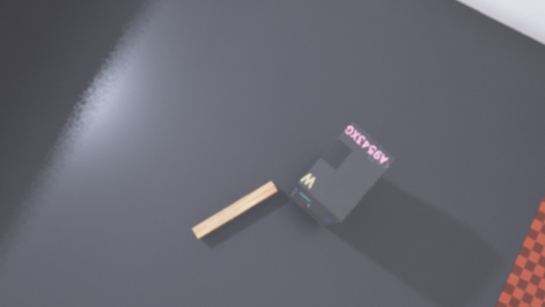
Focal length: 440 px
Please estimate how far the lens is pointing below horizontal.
roughly 79 deg

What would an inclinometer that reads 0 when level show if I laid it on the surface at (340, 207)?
roughly 0 deg

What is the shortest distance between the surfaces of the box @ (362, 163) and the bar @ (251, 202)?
roughly 2.3 centimetres

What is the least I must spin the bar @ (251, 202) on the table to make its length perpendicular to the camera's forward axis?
roughly 31 deg

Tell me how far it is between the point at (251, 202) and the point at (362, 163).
roughly 20.9 centimetres

